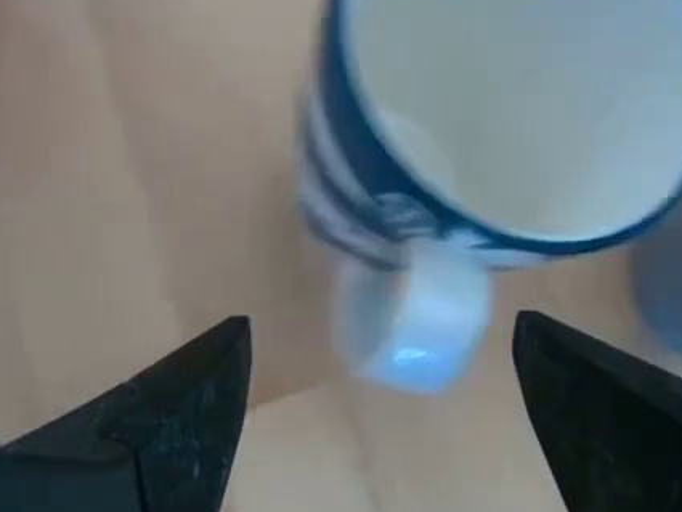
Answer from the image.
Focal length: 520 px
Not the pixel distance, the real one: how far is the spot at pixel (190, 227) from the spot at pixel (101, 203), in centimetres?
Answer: About 3.0 cm apart.
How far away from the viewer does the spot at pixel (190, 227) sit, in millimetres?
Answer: Depth: 182 mm.
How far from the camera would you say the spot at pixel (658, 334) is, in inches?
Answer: The depth is 8.8 in.
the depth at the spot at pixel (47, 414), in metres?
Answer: Roughly 0.160 m from the viewpoint.
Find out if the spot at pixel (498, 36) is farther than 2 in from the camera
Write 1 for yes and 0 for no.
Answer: 1
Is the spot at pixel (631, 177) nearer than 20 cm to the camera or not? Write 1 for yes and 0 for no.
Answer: 1
